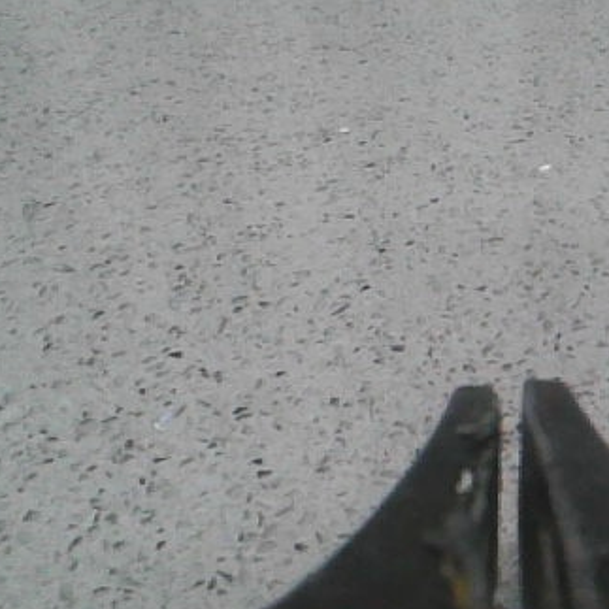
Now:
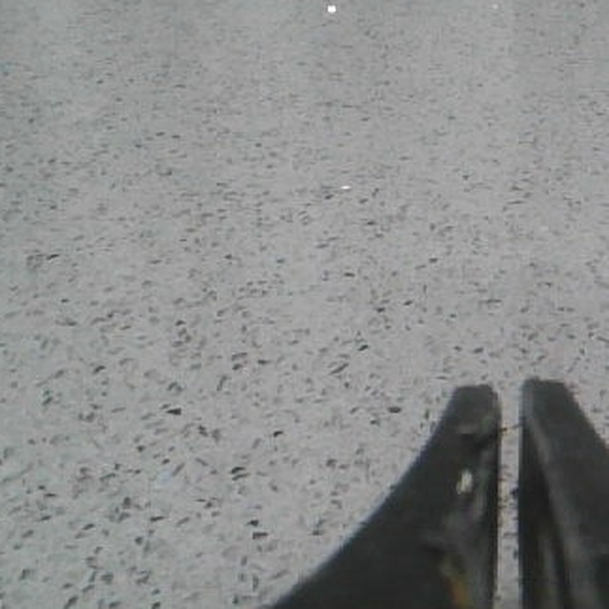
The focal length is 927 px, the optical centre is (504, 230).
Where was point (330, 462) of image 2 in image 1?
[334, 401]
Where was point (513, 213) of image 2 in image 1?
[515, 152]
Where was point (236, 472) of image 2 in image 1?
[239, 412]
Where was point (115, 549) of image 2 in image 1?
[119, 490]
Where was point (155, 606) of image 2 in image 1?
[160, 545]
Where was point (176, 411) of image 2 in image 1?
[177, 354]
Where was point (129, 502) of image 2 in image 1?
[131, 444]
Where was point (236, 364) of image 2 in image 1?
[237, 307]
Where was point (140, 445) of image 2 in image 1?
[141, 388]
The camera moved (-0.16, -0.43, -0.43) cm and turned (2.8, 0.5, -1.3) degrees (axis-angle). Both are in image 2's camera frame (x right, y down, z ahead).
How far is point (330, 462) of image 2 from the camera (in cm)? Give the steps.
In image 1: (334, 401)
Lens distortion: small
Corrected for the turn = (334, 401) rotated by (-2.8, -0.5, 1.3) degrees = (319, 445)
Parallax in y = 445 - 462 = -17 px
Pixels from centre = 445 - 230 = 215 px
Depth = (focal length * move down - pixels from centre * move ahead) / parallax = (927 * (-0.43) - 215 * (-0.43)) / (-17) = (-398.61 - (-92.45)) / (-17) = -306.16 / (-17) = 18.0 cm
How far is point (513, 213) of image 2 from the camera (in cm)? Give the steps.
In image 1: (515, 152)
Lens distortion: small
Corrected for the turn = (515, 152) rotated by (-2.8, -0.5, 1.3) degrees = (508, 198)
Parallax in y = 198 - 213 = -15 px
Pixels from centre = 198 - 230 = -32 px
Depth = (focal length * move down - pixels from centre * move ahead) / parallax = (927 * (-0.43) - (-32) * (-0.43)) / (-15) = (-398.61 - 13.76) / (-15) = -412.37 / (-15) = 27.5 cm
